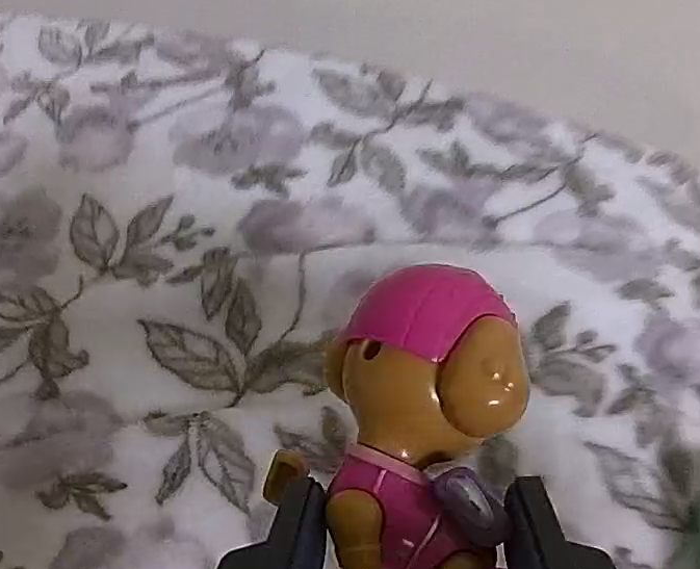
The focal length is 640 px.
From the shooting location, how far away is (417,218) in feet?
1.09

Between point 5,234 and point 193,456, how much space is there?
0.16m

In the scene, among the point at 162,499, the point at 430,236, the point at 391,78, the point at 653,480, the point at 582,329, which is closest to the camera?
the point at 162,499

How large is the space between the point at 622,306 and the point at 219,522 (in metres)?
0.22

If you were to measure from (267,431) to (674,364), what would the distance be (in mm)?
203

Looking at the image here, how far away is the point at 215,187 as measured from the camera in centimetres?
33.2

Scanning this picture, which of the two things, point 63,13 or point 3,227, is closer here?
point 3,227

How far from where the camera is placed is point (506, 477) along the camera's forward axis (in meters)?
0.26

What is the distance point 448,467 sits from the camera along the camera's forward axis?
0.413 ft

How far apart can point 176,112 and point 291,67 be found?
8.0cm

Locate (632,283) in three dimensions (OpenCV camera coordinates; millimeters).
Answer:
(151, -2, 320)

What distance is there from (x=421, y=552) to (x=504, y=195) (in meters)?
0.27

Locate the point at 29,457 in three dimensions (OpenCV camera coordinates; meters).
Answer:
(-0.134, 0.068, 0.234)

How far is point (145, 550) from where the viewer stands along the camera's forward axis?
0.23m

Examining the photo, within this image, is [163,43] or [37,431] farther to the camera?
[163,43]

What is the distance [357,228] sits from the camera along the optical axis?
325 millimetres

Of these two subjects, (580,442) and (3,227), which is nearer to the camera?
(580,442)

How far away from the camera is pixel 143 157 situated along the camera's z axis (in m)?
0.34

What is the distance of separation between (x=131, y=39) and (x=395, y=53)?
0.595 feet

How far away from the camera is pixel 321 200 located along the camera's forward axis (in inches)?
13.13

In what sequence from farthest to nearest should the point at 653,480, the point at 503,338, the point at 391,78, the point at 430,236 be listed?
1. the point at 391,78
2. the point at 430,236
3. the point at 653,480
4. the point at 503,338

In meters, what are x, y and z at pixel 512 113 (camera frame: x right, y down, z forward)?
(0.101, -0.109, 0.387)

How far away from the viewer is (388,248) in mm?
311
